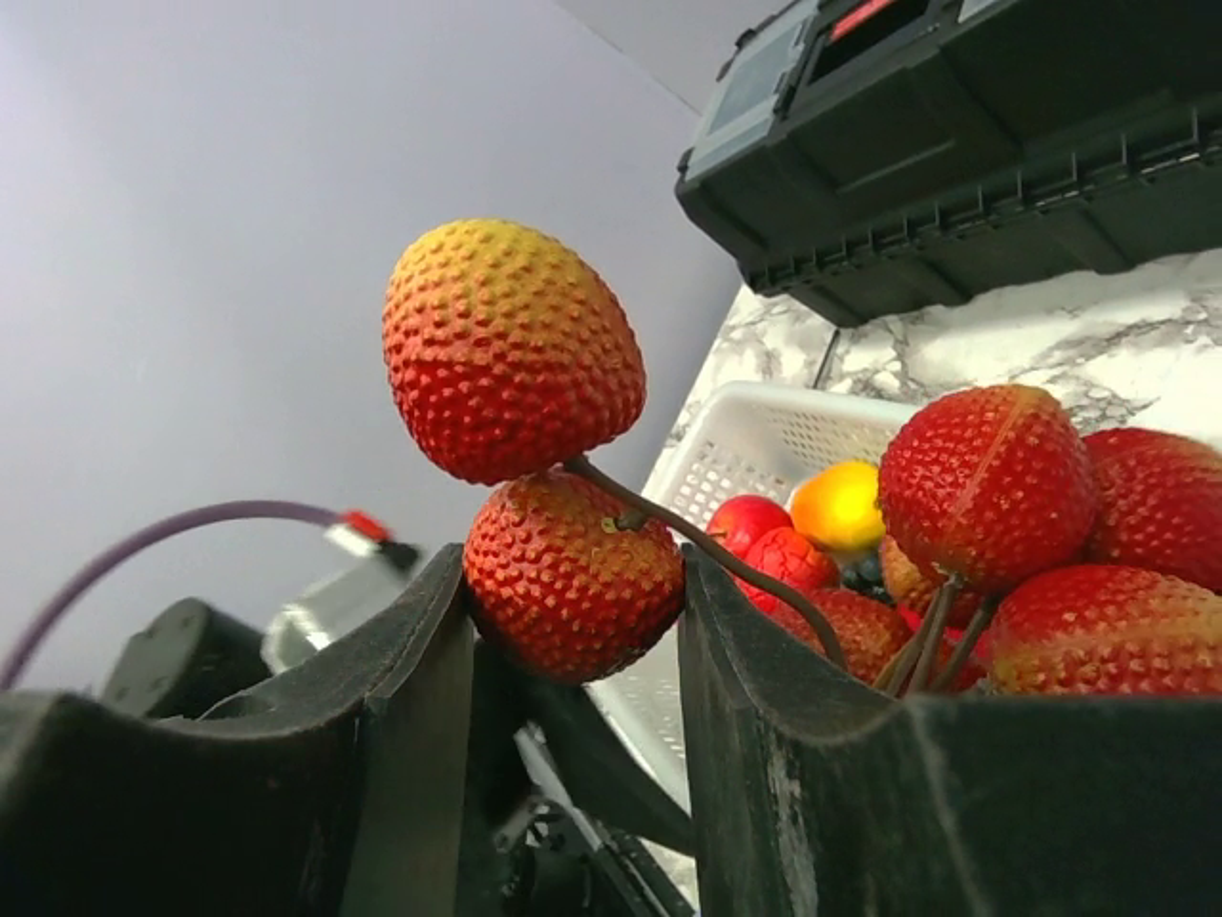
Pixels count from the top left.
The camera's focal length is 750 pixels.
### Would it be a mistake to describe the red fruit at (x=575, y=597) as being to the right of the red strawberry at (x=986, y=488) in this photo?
yes

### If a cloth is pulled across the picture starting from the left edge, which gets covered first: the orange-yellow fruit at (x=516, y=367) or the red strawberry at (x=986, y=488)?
the orange-yellow fruit

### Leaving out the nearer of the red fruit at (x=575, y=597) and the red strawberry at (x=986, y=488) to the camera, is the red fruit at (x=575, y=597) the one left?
no

